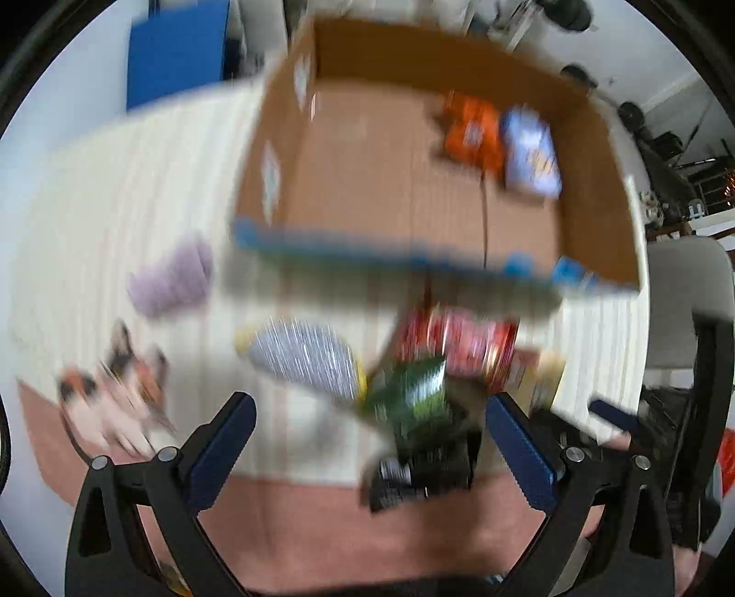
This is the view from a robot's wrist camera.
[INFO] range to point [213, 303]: 26 cm
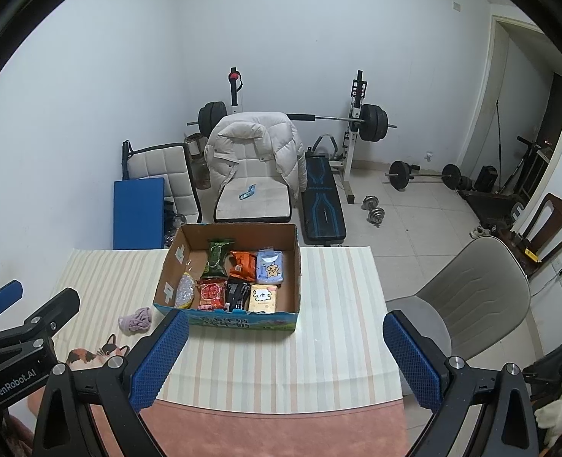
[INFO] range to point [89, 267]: 65 cm
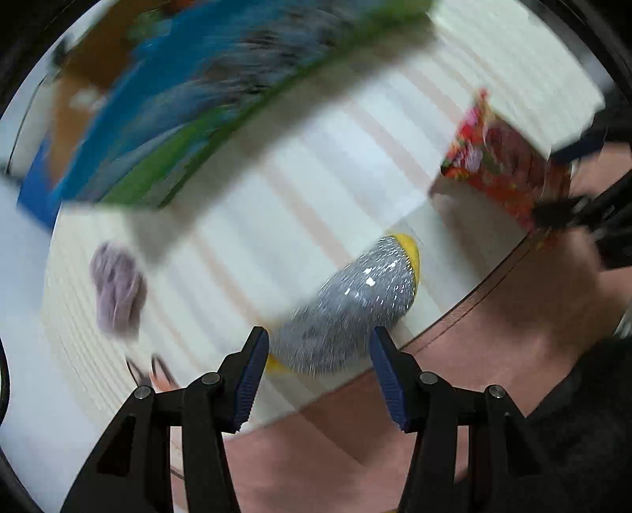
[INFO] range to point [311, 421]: 19 cm
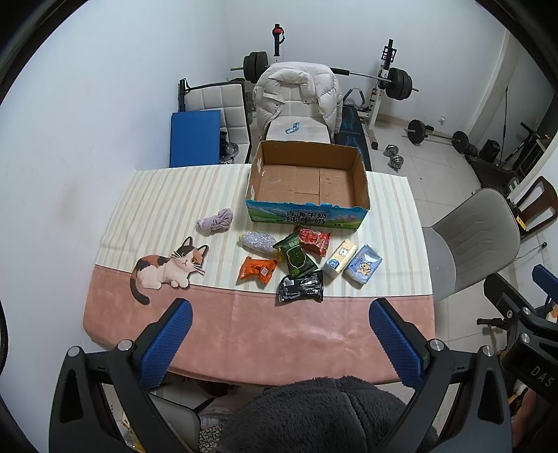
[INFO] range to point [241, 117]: 110 cm
